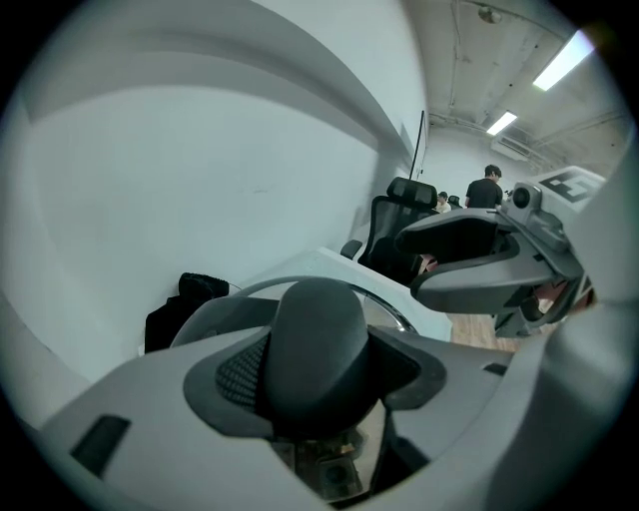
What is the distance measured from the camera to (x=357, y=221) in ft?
4.08

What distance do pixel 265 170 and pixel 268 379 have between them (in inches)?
20.07

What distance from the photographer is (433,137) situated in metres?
2.96

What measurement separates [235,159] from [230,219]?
0.17 metres

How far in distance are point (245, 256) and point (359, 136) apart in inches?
36.84

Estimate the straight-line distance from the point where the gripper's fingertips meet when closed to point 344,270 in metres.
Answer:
0.49

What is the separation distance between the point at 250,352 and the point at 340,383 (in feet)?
0.18

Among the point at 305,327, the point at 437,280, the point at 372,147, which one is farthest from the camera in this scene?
the point at 372,147

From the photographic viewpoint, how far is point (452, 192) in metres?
3.06

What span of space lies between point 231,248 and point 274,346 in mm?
435

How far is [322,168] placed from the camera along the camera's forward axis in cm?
63.9

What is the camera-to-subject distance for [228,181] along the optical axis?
350 mm

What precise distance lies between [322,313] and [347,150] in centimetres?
90.3

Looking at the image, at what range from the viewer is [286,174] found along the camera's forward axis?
498 millimetres

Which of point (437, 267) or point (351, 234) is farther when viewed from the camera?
point (351, 234)

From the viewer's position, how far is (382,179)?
1.37 m

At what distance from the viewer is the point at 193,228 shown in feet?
1.05

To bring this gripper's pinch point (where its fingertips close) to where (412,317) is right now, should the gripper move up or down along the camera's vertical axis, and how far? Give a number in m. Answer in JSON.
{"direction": "down", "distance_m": 0.153}

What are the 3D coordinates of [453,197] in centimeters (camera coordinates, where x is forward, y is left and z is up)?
(282.9, -329.1, 139.2)

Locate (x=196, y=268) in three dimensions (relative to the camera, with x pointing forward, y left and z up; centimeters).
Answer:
(35.9, 35.0, -4.3)

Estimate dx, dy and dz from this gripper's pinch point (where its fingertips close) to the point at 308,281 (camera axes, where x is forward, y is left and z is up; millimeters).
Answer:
(8, 17, 31)

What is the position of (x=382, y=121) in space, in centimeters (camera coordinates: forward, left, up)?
(69.9, -38.8, 80.9)

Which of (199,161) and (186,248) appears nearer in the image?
(199,161)

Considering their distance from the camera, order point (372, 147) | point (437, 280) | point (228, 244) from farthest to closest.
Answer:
point (372, 147) > point (228, 244) > point (437, 280)

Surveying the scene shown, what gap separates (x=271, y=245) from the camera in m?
0.57

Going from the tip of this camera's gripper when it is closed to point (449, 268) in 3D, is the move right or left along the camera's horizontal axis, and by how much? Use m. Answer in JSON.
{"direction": "right", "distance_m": 0.070}

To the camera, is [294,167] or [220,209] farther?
[294,167]
